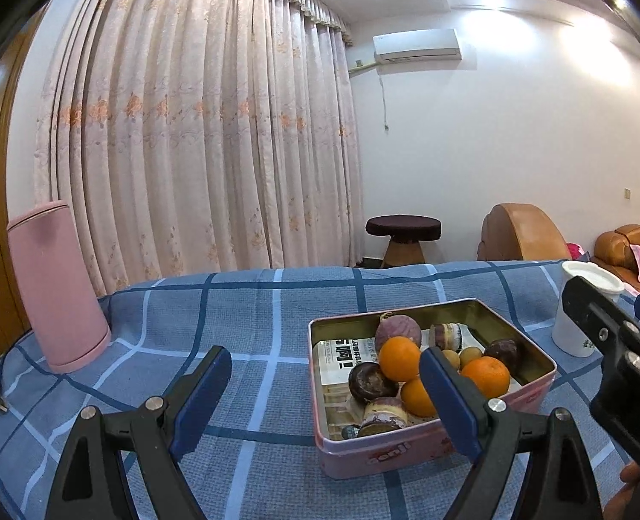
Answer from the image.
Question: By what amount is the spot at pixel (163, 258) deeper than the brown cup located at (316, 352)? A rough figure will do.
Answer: No brown cup visible

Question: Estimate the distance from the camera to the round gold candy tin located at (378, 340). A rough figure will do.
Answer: Not found

Question: Locate any oranges and estimate the distance from the camera (centimeters).
Answer: (400, 359), 19 centimeters

Question: Depth to the tin located at (441, 448), please. A rough figure will do.
Answer: 13 centimeters

